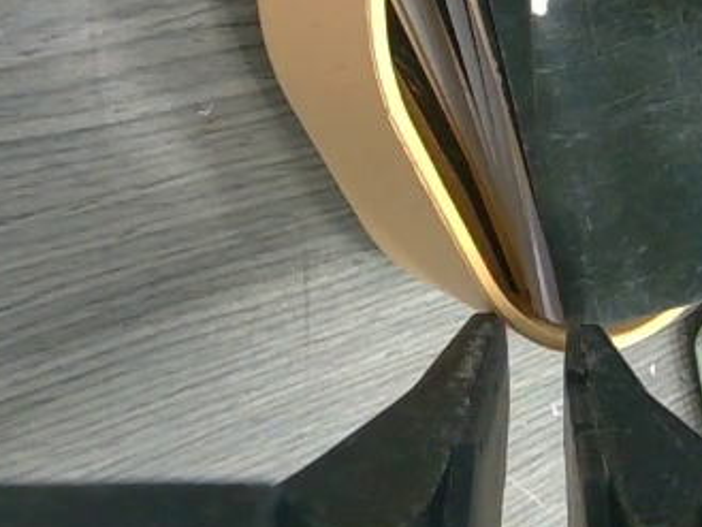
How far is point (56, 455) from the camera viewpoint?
0.158m

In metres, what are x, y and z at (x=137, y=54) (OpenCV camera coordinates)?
(-0.031, -0.032, 0.147)

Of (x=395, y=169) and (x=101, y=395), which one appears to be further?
(x=101, y=395)

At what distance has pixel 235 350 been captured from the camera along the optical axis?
0.169 meters

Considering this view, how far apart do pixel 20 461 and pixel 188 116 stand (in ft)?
0.193

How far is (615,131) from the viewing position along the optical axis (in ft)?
0.427

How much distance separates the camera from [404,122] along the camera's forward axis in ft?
0.406

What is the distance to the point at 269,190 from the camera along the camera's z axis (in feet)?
0.538

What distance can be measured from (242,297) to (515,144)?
60 mm

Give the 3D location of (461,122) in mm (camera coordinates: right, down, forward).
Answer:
(17, -21, 137)

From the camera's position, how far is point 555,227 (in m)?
0.136

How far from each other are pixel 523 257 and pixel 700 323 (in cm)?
12.1

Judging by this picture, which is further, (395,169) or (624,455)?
(395,169)

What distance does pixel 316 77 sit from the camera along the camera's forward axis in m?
0.137

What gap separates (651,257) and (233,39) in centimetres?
7.6

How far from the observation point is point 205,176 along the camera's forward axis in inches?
6.20

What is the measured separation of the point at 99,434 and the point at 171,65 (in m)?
0.060

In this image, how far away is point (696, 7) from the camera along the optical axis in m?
0.123

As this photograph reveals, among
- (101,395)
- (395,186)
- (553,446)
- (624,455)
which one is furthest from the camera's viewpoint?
(553,446)

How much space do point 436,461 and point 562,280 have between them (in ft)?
0.204

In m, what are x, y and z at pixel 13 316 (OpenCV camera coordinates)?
(-0.048, 0.008, 0.149)

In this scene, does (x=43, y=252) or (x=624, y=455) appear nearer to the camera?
(x=624, y=455)

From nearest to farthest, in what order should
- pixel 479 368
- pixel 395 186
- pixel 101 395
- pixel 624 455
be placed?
pixel 624 455
pixel 479 368
pixel 395 186
pixel 101 395
